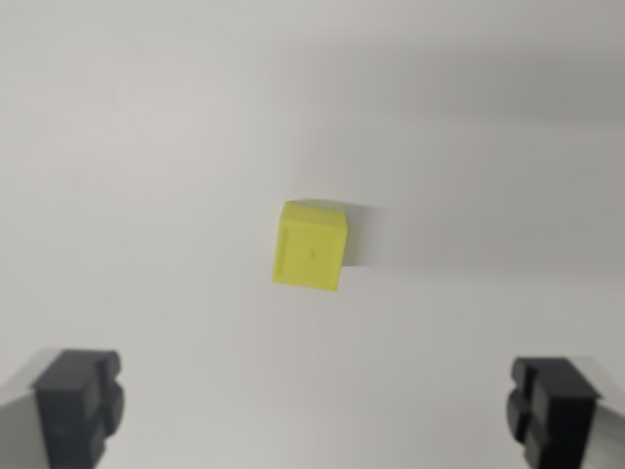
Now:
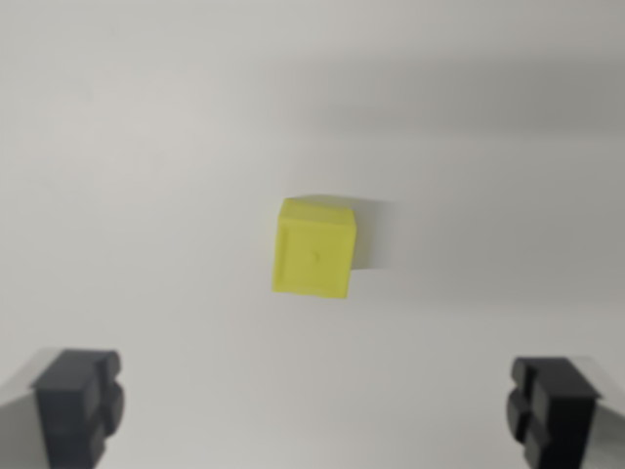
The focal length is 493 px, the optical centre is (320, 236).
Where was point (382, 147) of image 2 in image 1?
[373, 158]
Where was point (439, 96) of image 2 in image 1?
[424, 116]
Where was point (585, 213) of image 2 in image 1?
[550, 222]
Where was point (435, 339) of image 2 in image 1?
[415, 330]
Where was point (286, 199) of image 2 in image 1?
[287, 202]
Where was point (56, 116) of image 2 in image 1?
[85, 123]
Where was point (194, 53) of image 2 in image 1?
[210, 71]
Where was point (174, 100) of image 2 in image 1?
[190, 112]
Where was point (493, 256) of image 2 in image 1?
[469, 258]
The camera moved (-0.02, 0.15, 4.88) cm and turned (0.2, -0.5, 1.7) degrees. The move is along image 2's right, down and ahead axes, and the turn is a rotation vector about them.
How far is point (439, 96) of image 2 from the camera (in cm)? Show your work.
Match in image 1: (424, 116)
Lens distortion: small
Without the rotation = (424, 116) rotated by (-0.2, 0.5, -1.7) degrees = (425, 115)
Parallax in y = 115 − 96 = 19 px
Pixels from centre = 115 − 236 = -121 px
Depth = (focal length × move down − pixels from centre × move ahead) / parallax = (493 × 0.15 − (-121) × 4.88) / 19 = (73.95 − (-590.48)) / 19 = 664.43 / 19 = 35.0 cm
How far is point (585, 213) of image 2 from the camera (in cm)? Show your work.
Match in image 1: (550, 222)
Lens distortion: small
Without the rotation = (550, 222) rotated by (-0.2, 0.5, -1.7) degrees = (555, 217)
Parallax in x = 555 − 585 = -30 px
Pixels from centre = 555 − 320 = 235 px
Depth = (focal length × move right − pixels from centre × move ahead) / parallax = (493 × (-0.02) − 235 × 4.88) / (-30) = (-9.86 − 1146.8) / (-30) = -1156.66 / (-30) = 38.6 cm
